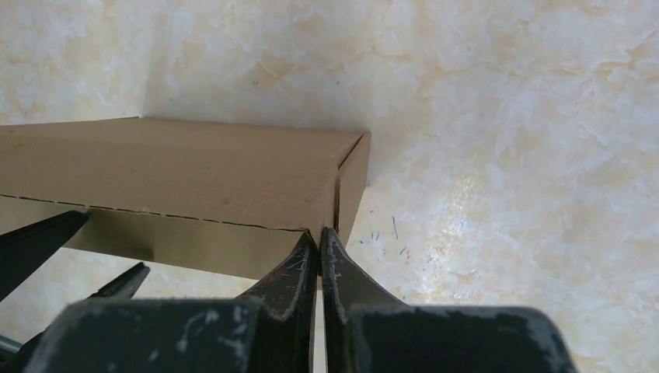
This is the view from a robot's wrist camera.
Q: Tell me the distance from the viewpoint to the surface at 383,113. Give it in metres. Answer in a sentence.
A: Along the camera's viewing axis, the surface at 383,113 is 0.332 metres out.
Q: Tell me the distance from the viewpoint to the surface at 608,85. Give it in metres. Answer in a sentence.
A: Along the camera's viewing axis, the surface at 608,85 is 0.292 metres out.
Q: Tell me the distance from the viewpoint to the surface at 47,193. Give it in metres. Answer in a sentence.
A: Along the camera's viewing axis, the surface at 47,193 is 0.143 metres out.
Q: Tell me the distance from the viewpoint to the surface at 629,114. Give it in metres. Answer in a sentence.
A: Along the camera's viewing axis, the surface at 629,114 is 0.293 metres out.
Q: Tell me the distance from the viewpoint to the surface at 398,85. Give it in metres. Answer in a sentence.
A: Along the camera's viewing axis, the surface at 398,85 is 0.325 metres out.
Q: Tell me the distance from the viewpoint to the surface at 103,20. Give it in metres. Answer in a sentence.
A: Along the camera's viewing axis, the surface at 103,20 is 0.368 metres out.
